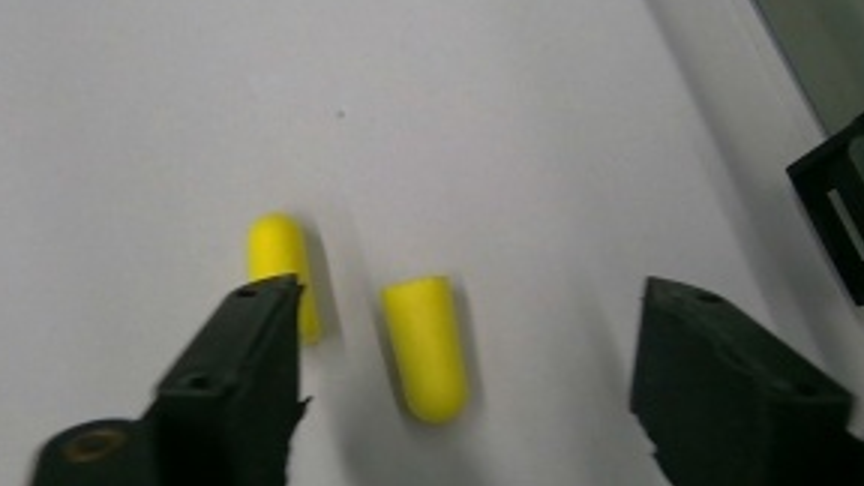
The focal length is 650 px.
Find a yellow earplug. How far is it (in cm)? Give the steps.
Position in the image: (421, 313)
Edges: (413, 280), (441, 421)
Apparent size = √((441 - 413)² + (421 - 280)²) = 144 px
True size ≈ 2.4 cm
Depth = focal length × true size / apparent size = 650 × 2.4 / 144 = 10.8 cm
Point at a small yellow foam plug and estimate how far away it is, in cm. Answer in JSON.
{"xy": [274, 241], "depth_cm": 11.9}
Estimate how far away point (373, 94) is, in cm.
13.3
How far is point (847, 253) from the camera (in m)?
0.107
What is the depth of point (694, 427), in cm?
7.9
